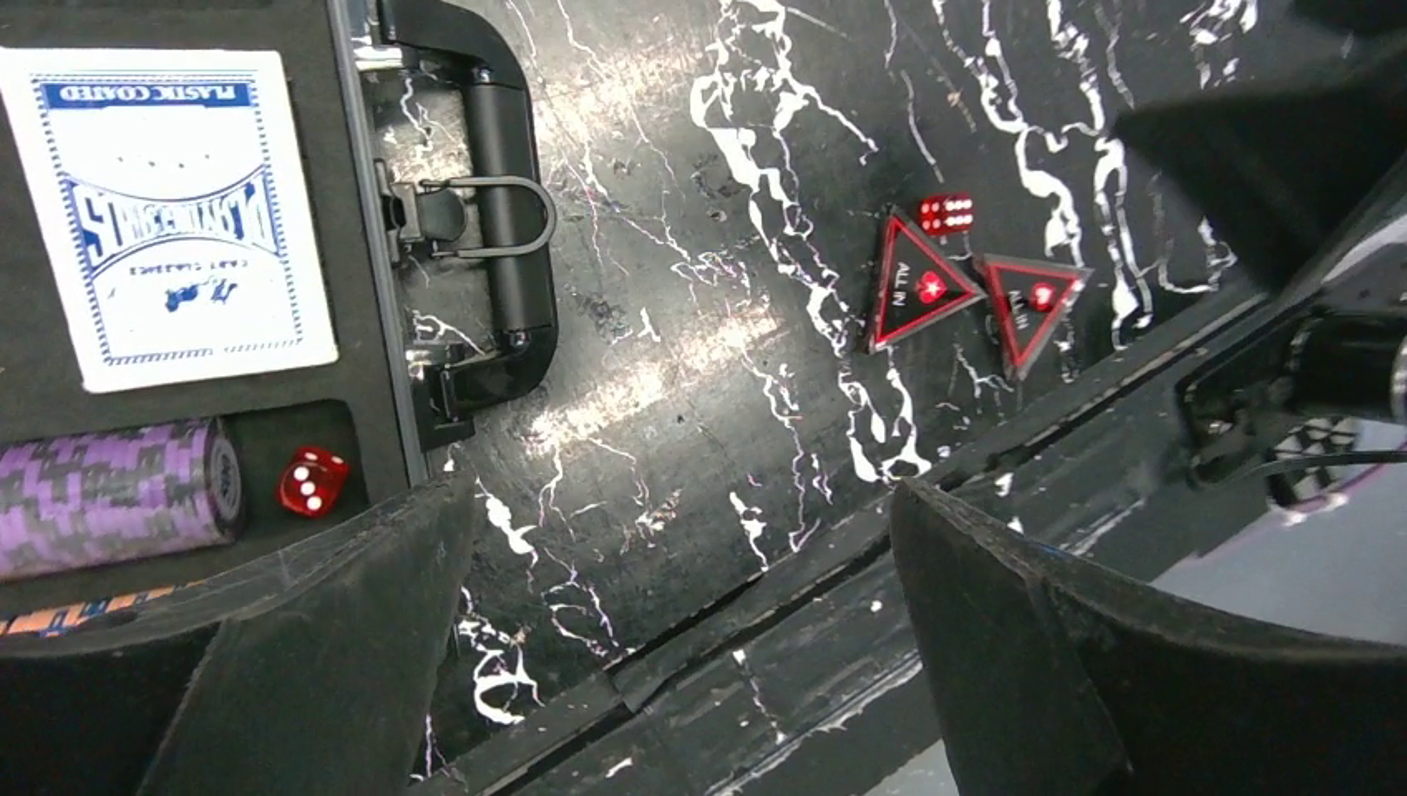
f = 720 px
Q1. Measure the width of the red die at x=314, y=476 from the image. In mm, please.
A1. Roughly 18 mm

Q2. Pick the nearer of the red die at x=314, y=476 and the triangle at x=929, y=291.
A2. The red die

Q3. Tell me how far it is between the triangle at x=929, y=291 and the red die at x=314, y=476. In mm, please.
A3. Roughly 272 mm

